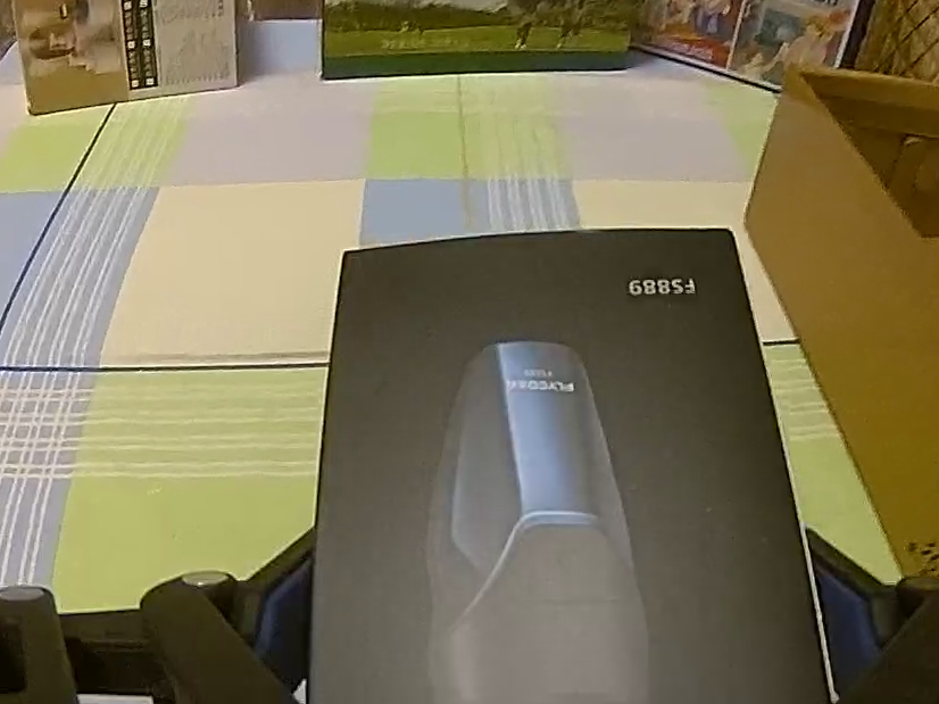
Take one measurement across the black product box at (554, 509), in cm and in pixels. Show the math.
Physical size ≈ 7.5 cm
Edges: (318, 507), (796, 513)
Size in pixels = √((796 - 318)² + (513 - 507)²) = 478 px
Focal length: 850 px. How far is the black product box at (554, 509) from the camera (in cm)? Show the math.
Distance from the camera = focal length × physical size / size in pixels = 850 × 7.5 / 478 = 13.3 cm
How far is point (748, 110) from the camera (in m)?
0.731
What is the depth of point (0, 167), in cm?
52.0
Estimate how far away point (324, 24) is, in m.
0.630
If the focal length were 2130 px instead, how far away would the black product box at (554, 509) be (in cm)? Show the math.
Distance from the camera = focal length × physical size / size in pixels = 2130 × 7.5 / 478 = 33.4 cm
